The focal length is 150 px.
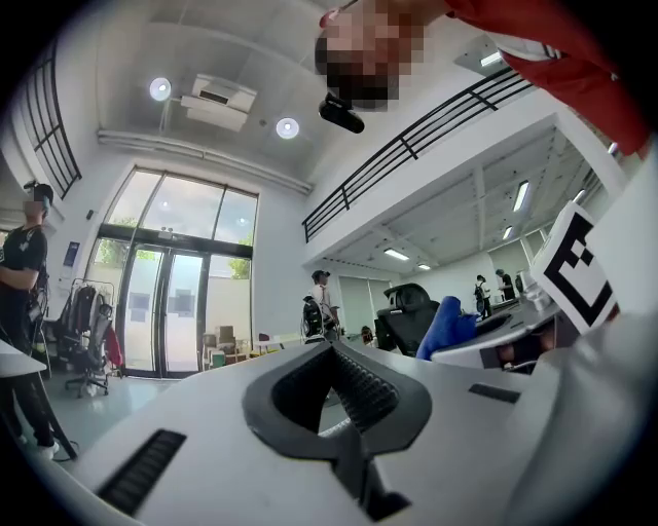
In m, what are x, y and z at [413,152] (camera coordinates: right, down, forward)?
(1.277, -1.666, 1.826)

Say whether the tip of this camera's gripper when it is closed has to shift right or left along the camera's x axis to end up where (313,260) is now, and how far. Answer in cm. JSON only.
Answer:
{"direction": "left", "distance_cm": 34.2}

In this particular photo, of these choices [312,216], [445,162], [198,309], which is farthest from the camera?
[312,216]

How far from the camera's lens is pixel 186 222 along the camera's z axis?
8.065ft

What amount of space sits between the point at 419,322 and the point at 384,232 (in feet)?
7.499

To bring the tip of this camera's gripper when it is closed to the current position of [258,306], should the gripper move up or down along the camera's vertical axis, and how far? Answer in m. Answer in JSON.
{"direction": "down", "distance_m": 0.755}

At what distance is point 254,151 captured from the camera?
328.5cm

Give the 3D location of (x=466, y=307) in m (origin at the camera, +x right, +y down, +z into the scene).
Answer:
(4.645, 1.454, 4.070)

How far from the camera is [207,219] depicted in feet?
9.064

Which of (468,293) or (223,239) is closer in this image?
(223,239)

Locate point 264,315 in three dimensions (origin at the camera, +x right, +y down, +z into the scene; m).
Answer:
(-1.206, 0.990, 2.770)

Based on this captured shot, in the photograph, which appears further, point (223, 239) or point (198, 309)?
point (223, 239)

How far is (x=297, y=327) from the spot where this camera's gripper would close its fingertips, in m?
3.323

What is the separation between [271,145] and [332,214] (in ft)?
8.053

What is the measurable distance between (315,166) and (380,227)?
2509 millimetres

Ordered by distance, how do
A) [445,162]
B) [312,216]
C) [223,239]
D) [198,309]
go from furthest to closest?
1. [312,216]
2. [223,239]
3. [198,309]
4. [445,162]

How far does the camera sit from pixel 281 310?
3007mm

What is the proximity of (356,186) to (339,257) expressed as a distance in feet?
6.182

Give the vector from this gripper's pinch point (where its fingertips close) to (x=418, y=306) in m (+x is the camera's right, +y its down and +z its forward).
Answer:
(0.508, 0.186, 0.675)

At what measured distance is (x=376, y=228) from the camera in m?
2.692

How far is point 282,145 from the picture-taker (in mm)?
3286

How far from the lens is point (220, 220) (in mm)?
2953

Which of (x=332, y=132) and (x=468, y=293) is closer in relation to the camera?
(x=332, y=132)

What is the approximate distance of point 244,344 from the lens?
2.529 metres

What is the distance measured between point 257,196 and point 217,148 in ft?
5.174

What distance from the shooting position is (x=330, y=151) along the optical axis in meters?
3.372

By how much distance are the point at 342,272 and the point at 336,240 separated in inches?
68.02
